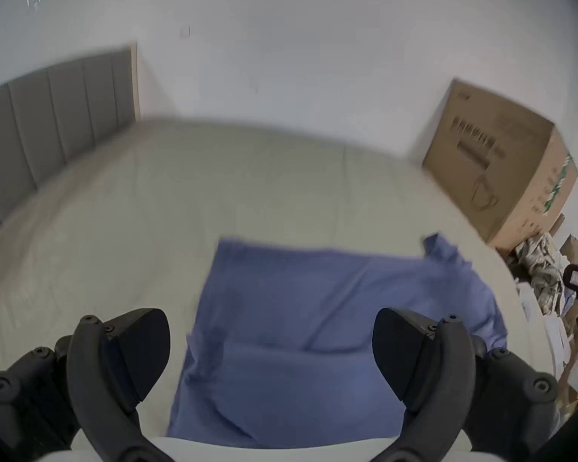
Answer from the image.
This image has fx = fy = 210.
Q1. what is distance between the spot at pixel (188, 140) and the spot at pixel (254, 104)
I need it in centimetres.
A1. 38.8

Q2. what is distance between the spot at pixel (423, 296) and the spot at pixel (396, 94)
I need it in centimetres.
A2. 87.2

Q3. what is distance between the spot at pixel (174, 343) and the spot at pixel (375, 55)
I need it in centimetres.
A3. 109.8

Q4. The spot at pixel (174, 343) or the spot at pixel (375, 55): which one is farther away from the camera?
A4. spot at pixel (375, 55)

